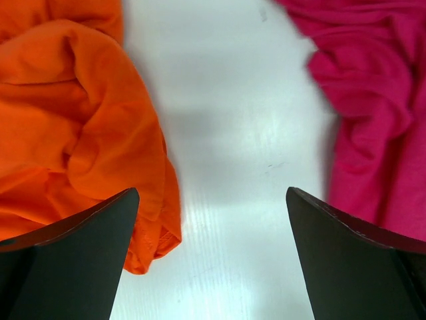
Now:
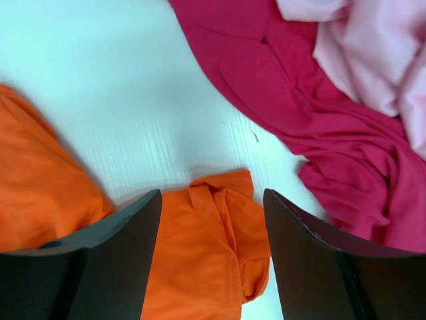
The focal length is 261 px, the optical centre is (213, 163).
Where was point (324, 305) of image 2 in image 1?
on the gripper
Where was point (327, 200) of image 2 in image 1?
[340, 92]
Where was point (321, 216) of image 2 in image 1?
[328, 126]
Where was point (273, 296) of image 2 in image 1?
[263, 224]
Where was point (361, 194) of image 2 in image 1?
[383, 79]
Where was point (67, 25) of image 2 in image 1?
out of view
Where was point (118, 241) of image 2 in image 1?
on the gripper
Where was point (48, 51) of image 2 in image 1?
out of view
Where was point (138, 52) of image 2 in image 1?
out of view
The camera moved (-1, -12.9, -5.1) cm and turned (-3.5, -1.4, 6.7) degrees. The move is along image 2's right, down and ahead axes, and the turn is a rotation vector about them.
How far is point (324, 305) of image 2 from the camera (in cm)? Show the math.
Match in image 1: it moves with the camera, so can't triangulate
Depth ≈ 7.0 cm
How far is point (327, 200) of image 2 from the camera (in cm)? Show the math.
Match in image 1: (340, 92)
Lens distortion: small
With the camera's turn undone = (340, 92) rotated by (3.5, 1.4, -6.7) degrees = (340, 58)
Parallax in y = 58 - 200 = -142 px
Pixels from centre = 58 - 163 = -105 px
Depth = (focal length · move down - pixels from centre · move ahead) / parallax = (261 · (-12.9) - (-105) · (-5.1)) / (-142) = (-3366.9 - 535.5) / (-142) = -3902.4 / (-142) = 27.5 cm
